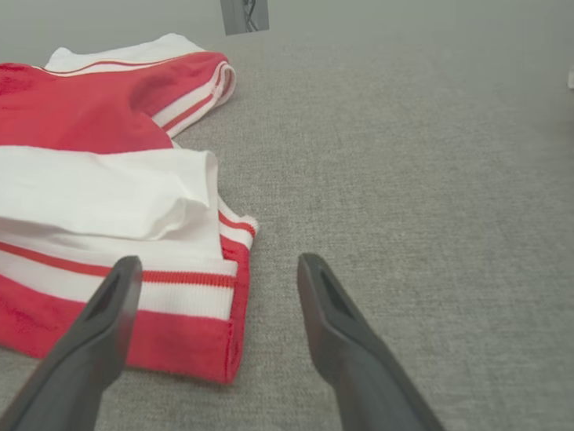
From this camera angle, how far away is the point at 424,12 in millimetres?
633

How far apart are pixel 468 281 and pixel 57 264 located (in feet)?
0.463

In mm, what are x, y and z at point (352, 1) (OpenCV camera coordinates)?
(94, -322, 620)

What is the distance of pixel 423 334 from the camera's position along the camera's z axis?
12.7cm

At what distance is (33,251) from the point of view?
0.127 m

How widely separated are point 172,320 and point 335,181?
0.096 metres

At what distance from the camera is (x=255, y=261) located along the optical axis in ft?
0.478

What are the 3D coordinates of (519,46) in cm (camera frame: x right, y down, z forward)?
(14.3, -10.5, 27.2)

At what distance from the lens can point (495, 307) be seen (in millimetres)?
134

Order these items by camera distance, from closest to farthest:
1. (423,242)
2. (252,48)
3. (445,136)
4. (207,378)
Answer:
(207,378), (423,242), (445,136), (252,48)

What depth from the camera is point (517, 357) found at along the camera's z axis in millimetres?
123

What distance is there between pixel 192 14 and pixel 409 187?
56.4 cm

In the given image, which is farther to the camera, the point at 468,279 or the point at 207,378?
the point at 468,279

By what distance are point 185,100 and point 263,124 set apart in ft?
0.153

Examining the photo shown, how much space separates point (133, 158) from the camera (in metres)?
0.153

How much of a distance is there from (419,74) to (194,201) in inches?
6.84

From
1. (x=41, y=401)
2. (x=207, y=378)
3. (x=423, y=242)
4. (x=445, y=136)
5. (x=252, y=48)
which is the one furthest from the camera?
(x=252, y=48)

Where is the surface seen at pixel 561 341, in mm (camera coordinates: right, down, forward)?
(80, 37, 127)

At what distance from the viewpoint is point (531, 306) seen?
5.29 inches

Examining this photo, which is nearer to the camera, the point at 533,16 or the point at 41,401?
the point at 41,401

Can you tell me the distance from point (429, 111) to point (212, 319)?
16.3 cm

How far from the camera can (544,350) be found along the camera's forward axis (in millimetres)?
125

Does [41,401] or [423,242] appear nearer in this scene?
[41,401]
